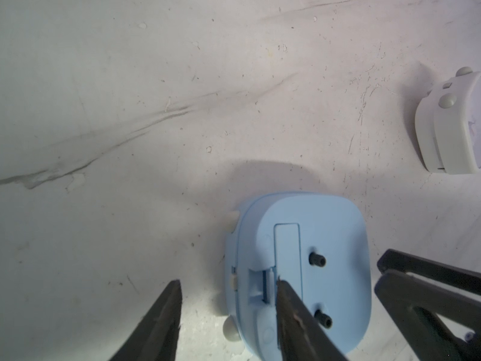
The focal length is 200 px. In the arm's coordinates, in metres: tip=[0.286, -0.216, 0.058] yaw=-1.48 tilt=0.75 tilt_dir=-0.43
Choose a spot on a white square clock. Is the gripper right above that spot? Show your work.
White square clock: pixel (453, 124)
Going straight down, the gripper lands at: (205, 272)
Gap right in the picture ≈ 0.236 m
Gap up in the picture ≈ 0.113 m
Picture right, in the arm's axes = (cos(yaw), sin(yaw)) = (cos(-1.48), sin(-1.48)) = (0.091, -0.996)
Picture up, in the arm's axes = (-sin(yaw), cos(yaw)) = (0.996, 0.091)
Move = gap right * picture right + gap up * picture up = 0.236 * (0.091, -0.996) + 0.113 * (0.996, 0.091) = (0.134, -0.225) m
New position = tip + move = (0.286, -0.216) + (0.134, -0.225) = (0.420, -0.441) m
Distance to move = sqrt(0.134^2 + (-0.225)^2) = 0.262 m
Lined up (within 0.02 m)? 0.262 >= 0.02, so no
